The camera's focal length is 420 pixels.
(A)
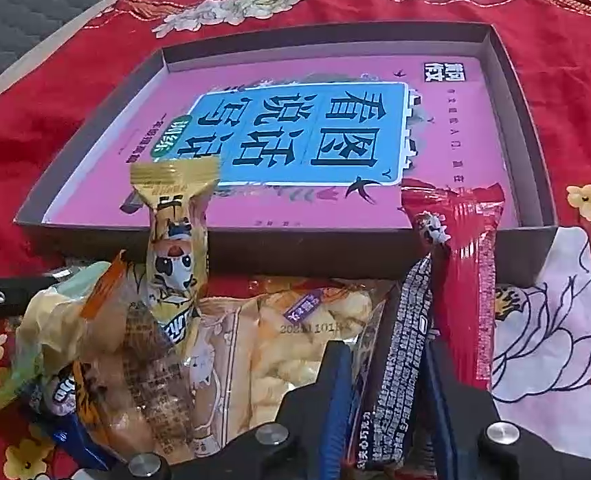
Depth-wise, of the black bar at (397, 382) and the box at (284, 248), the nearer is the black bar.
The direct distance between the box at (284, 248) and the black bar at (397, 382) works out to 0.090 metres.
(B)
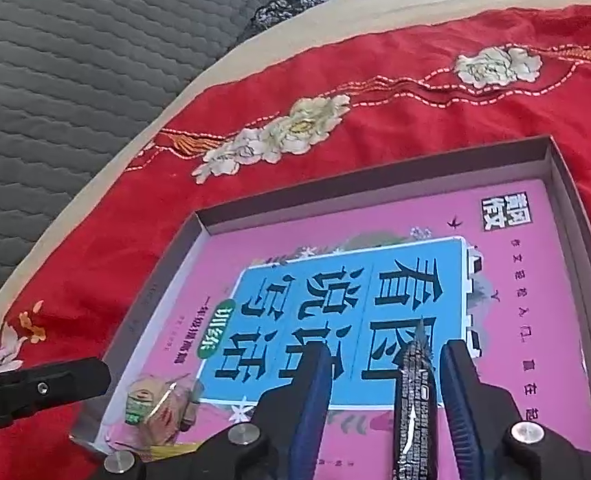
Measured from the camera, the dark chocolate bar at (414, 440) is 0.137 metres away.
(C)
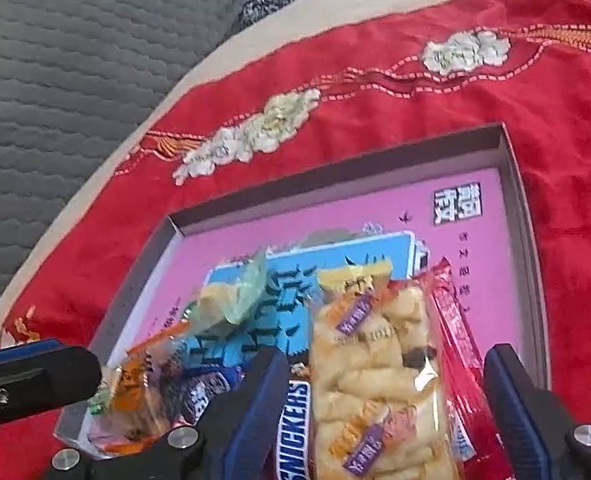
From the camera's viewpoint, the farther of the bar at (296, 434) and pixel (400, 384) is the bar at (296, 434).
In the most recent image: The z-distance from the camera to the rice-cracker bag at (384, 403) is 0.124 metres.
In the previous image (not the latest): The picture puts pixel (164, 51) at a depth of 0.967 metres.
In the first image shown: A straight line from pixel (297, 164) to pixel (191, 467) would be 0.194 metres long.
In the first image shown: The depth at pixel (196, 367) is 0.144 metres.
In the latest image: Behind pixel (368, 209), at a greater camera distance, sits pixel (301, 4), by 0.713 metres.
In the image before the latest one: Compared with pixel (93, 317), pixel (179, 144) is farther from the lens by 0.234 metres.
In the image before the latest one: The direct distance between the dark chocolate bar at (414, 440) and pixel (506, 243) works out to 0.140 metres.
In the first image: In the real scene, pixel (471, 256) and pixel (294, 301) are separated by 0.068 metres, point to point.
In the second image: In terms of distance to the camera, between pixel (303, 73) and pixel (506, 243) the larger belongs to pixel (303, 73).
